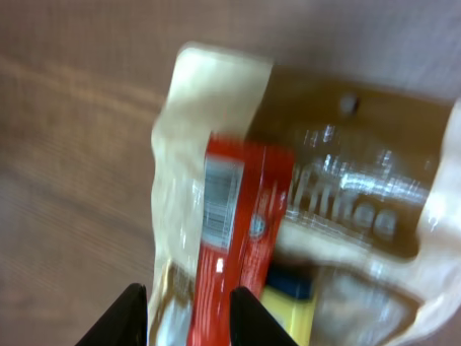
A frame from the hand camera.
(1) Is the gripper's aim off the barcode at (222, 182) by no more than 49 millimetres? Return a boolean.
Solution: True
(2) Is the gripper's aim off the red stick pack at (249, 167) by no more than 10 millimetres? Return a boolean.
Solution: False
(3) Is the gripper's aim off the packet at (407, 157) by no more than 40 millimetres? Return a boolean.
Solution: False
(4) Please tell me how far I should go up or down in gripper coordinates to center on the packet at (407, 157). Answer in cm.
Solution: up 3.0
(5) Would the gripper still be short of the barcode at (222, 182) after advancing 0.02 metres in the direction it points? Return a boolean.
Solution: True
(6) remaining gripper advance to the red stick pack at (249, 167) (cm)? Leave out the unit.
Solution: 3.9
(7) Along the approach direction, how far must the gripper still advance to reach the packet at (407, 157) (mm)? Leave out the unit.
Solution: 38
